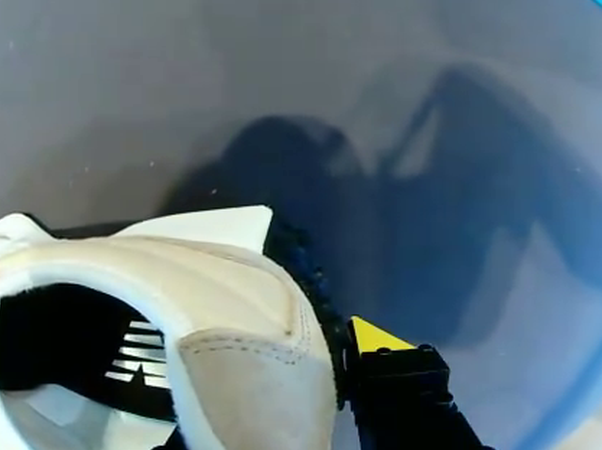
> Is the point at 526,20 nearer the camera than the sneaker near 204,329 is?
No.
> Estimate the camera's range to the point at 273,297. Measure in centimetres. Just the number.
8.3
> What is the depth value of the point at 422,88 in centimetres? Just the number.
14.8
